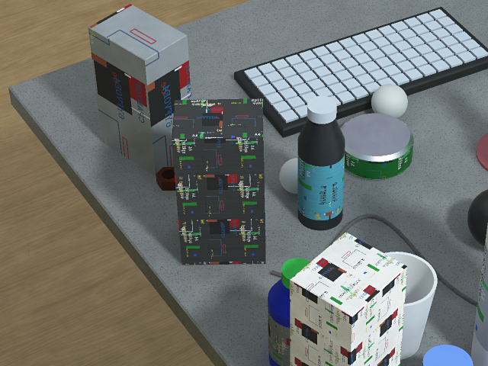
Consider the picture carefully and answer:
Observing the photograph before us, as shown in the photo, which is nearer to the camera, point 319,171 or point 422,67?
point 319,171

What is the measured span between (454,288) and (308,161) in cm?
19.8

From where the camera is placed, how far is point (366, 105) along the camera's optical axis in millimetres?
1596

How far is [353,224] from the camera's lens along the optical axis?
4.759ft

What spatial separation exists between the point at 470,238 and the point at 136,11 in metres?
0.441

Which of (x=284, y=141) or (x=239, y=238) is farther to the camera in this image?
(x=284, y=141)

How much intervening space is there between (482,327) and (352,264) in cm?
18.8

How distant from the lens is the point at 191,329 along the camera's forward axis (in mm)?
1369

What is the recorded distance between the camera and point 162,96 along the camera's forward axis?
4.804ft

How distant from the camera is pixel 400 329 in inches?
46.47

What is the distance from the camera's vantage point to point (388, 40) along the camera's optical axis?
5.529ft

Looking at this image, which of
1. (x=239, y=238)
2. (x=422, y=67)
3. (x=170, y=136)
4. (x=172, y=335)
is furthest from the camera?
(x=172, y=335)

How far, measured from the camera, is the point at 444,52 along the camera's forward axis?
1.659m

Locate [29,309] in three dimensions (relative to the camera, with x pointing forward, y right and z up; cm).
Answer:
(234.6, -37.6, -22.1)

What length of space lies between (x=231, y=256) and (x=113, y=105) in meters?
0.236

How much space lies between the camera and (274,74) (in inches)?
64.31

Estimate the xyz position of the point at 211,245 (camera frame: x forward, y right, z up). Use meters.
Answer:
(1.393, -0.034, -0.065)

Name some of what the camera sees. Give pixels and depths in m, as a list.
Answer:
- keyboard (364, 68): 1.639 m
- ball (390, 101): 1.558 m
